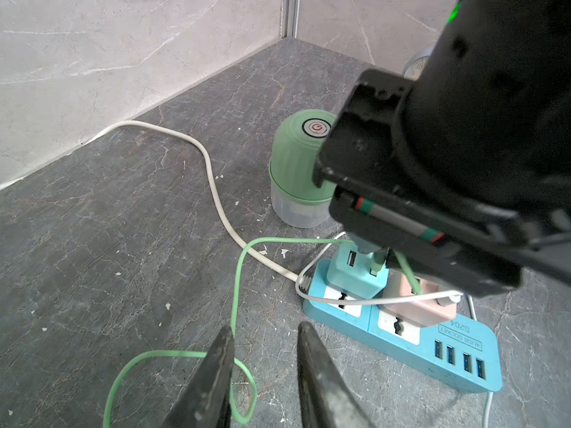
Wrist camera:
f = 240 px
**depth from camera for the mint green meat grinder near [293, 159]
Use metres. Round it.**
0.22 m.

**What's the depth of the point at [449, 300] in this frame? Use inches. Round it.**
7 in.

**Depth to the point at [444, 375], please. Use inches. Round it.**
8 in.

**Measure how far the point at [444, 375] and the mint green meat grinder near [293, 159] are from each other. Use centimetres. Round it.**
21 cm.

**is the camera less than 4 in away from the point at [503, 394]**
No.

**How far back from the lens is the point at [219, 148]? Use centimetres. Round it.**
37 cm.

